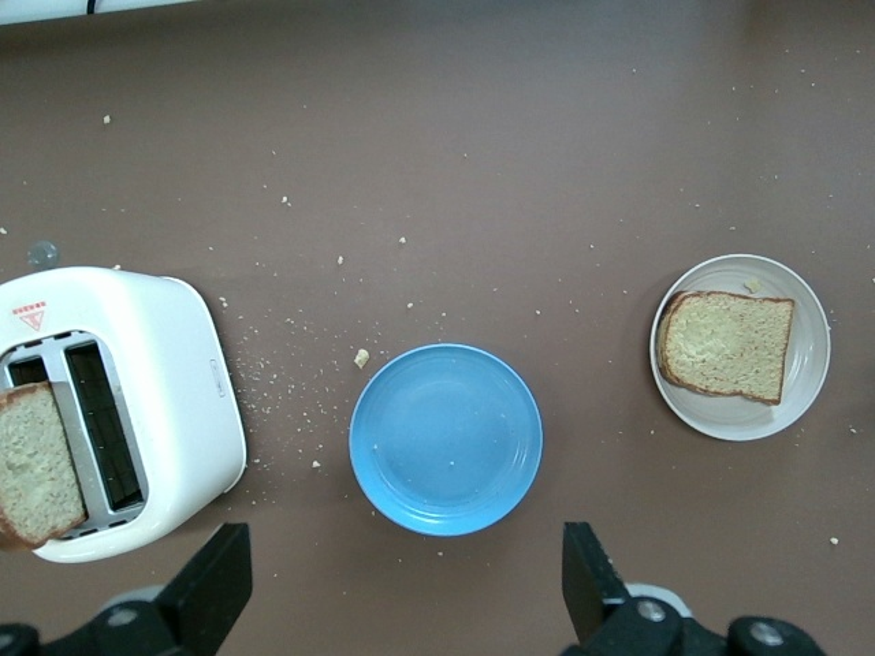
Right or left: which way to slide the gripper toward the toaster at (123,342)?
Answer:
Left.
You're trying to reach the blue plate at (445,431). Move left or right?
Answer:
Right.
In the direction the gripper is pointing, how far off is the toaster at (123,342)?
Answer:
23.2cm.
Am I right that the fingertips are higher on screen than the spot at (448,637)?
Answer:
Yes.
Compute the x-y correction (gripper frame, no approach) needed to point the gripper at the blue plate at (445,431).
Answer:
1.3cm right; 7.5cm down.
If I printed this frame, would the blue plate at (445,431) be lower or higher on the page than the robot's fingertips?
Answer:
Higher.
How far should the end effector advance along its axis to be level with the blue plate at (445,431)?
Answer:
39.0cm.
